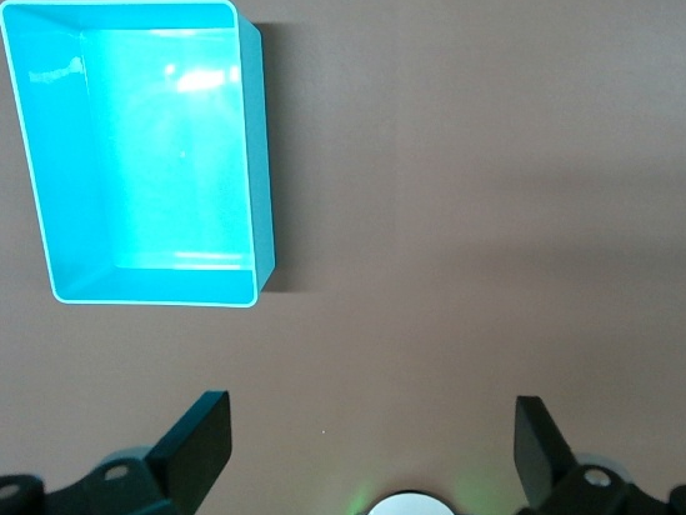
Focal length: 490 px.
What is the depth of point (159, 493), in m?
0.102
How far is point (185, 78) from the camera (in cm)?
58.3
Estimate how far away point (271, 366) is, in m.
0.674
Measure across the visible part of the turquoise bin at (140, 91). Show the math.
True size: about 25.8 cm
Edge pixels: (27, 159), (267, 144)
Apparent size = sqrt((267 - 27)^2 + (159 - 144)^2) = 240 px
